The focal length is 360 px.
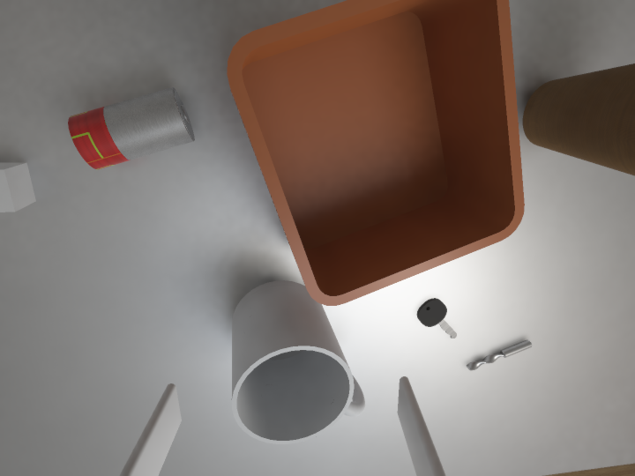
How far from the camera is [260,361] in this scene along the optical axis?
0.22 m

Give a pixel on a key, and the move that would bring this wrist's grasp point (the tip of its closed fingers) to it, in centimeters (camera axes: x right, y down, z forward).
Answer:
[435,316], offset (12.2, 1.0, 19.8)

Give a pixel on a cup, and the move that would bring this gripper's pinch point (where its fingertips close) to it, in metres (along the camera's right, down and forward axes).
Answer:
(586, 117), offset (0.184, -0.141, 0.089)

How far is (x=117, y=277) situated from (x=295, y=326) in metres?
0.14

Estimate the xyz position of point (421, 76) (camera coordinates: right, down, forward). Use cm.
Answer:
(7.5, -11.7, 26.2)

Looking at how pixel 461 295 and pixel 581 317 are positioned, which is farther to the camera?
pixel 581 317

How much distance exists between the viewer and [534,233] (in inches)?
13.28

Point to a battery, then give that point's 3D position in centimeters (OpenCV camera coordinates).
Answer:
(130, 129), at (-10.6, -6.2, 20.8)

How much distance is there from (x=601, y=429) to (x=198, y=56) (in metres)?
0.62

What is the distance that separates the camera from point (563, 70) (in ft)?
0.94

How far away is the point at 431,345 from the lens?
14.11 inches

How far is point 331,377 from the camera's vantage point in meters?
0.27

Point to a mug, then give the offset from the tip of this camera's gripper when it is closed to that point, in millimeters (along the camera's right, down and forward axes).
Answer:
(291, 379), offset (-10, 52, 153)

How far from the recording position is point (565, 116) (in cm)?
25.0

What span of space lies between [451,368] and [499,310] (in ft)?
0.25

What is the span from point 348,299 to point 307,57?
6.33 inches

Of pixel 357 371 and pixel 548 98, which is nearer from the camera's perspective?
pixel 548 98

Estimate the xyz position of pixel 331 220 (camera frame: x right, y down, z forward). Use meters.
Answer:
(0.011, -0.014, 0.286)

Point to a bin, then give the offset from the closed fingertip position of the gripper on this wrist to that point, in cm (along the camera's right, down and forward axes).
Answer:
[384, 136], offset (6.1, -14.0, 12.7)

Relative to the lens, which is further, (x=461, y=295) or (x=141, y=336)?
(x=461, y=295)

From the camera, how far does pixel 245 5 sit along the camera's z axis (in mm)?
227

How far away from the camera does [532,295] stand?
0.36 meters
